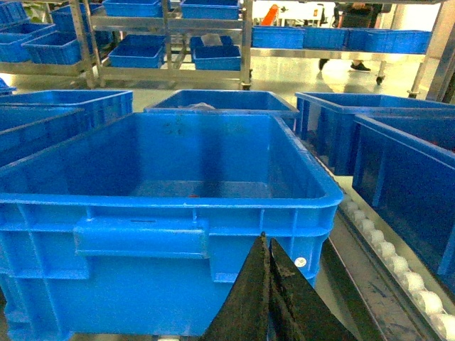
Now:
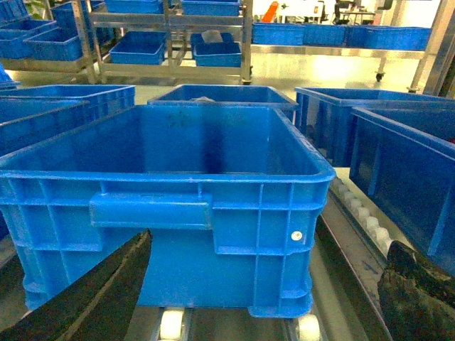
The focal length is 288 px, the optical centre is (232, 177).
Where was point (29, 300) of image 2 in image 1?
[11, 330]
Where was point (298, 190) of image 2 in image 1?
[302, 215]
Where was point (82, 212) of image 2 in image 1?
[67, 238]
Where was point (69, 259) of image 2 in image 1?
[53, 287]
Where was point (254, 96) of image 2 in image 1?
[253, 101]
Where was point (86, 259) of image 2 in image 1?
[72, 287]
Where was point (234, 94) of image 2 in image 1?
[234, 99]
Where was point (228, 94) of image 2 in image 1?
[227, 99]
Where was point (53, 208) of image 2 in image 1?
[35, 234]
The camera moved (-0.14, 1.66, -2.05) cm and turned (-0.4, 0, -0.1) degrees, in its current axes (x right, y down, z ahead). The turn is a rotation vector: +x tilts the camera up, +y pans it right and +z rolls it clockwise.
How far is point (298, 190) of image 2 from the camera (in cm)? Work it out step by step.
In image 1: (302, 215)
Lens distortion: small
Corrected for the turn = (302, 215) rotated by (0.4, 0, 0.1) degrees = (302, 213)
Shift in y = 213 − 190 = 23 px
Pixels from centre = 213 − 177 = 36 px
Depth = (focal length × move down − pixels from centre × move ahead) / shift = (288 × 1.66 − 36 × (-2.05)) / 23 = (478.08 − (-73.8)) / 23 = 551.88 / 23 = 24.0 cm
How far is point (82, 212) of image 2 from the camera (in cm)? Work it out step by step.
In image 1: (67, 238)
Lens distortion: small
Corrected for the turn = (67, 238) rotated by (0.4, 0, 0.1) degrees = (67, 236)
Shift in y = 236 − 212 = 24 px
Pixels from centre = 236 − 177 = 59 px
Depth = (focal length × move down − pixels from centre × move ahead) / shift = (288 × 1.66 − 59 × (-2.05)) / 24 = (478.08 − (-120.95)) / 24 = 599.03 / 24 = 25.0 cm
